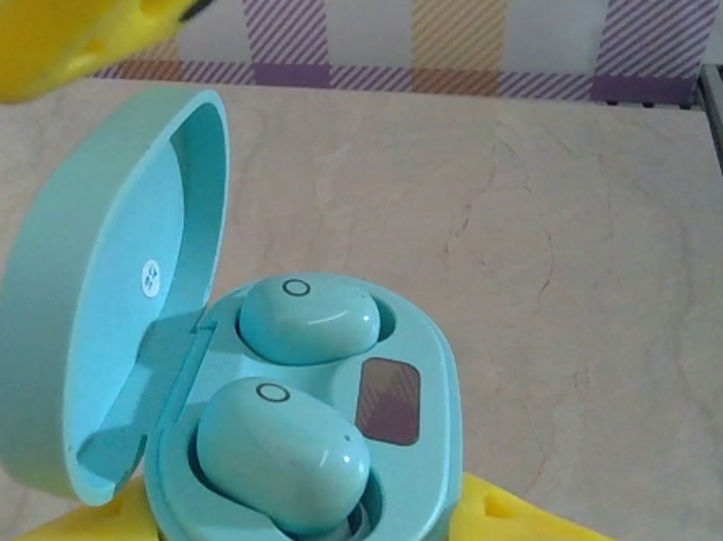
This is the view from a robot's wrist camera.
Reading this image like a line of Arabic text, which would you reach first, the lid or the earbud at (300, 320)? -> the earbud
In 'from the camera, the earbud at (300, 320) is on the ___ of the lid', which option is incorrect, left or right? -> left
